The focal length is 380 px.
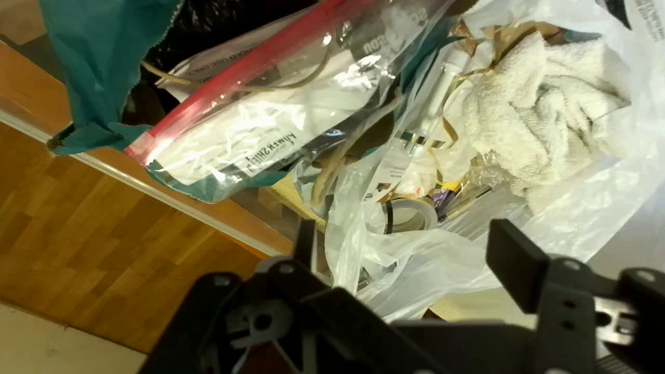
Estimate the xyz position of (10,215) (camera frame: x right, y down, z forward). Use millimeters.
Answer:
(-1441, 114, 1694)

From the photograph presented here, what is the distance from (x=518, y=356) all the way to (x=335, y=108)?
7.79 inches

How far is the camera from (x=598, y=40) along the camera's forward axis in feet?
1.023

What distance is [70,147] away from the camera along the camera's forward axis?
30.5cm

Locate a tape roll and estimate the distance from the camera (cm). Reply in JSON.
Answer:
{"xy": [412, 215], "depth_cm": 41.4}

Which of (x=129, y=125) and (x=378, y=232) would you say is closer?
(x=129, y=125)

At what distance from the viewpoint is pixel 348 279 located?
1.197 ft

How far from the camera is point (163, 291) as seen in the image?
2079 mm

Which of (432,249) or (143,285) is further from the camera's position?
(143,285)

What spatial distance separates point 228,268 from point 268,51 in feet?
6.197

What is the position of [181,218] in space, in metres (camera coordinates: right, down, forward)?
(-0.712, 0.136, 1.766)

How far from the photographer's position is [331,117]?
258 mm

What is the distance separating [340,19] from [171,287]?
2.130m

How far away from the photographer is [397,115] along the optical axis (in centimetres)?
26.8

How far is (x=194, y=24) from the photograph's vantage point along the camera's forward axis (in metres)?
0.297

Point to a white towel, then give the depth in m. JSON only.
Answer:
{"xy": [545, 109], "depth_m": 0.334}

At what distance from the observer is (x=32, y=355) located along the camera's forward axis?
200.3 cm

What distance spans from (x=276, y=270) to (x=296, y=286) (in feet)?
0.035

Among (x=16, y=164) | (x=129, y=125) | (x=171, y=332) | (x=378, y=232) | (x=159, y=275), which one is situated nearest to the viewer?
(x=171, y=332)
